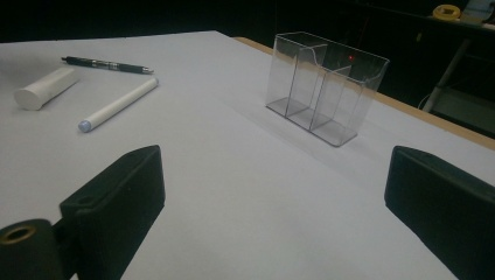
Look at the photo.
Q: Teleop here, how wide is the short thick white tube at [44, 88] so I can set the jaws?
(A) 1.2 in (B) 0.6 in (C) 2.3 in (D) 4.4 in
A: A
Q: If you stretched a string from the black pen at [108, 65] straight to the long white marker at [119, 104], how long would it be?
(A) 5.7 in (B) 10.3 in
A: A
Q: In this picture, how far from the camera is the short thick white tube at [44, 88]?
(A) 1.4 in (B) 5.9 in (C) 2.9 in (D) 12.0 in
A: D
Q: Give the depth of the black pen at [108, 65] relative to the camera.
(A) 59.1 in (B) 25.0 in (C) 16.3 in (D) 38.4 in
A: C
